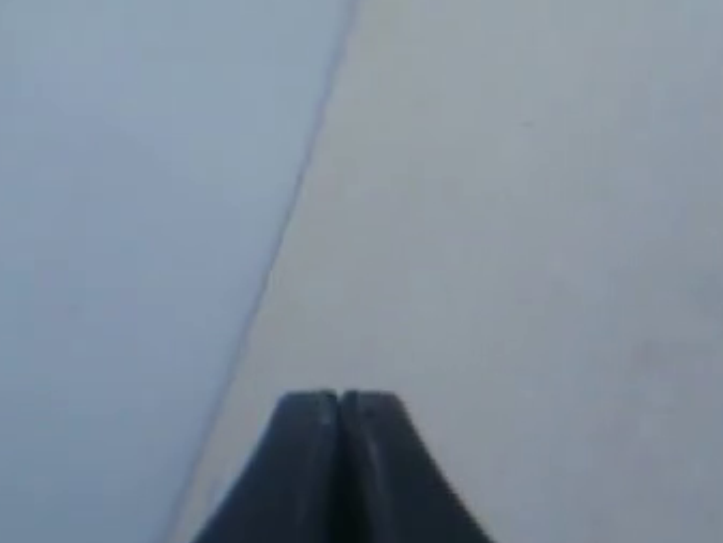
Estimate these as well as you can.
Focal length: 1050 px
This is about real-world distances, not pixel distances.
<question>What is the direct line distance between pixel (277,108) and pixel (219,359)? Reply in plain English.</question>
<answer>The distance is about 16.4 centimeters.</answer>
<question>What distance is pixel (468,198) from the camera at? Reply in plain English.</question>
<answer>Roughly 58.0 centimeters.</answer>
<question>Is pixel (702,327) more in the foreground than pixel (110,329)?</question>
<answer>Yes.</answer>
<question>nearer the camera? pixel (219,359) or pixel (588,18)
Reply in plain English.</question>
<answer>Pixel (588,18) is in front.</answer>
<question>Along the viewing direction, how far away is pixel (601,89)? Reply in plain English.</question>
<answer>About 53.6 centimeters from the camera.</answer>
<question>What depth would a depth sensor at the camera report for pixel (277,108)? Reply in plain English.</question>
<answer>About 66.3 centimeters from the camera.</answer>
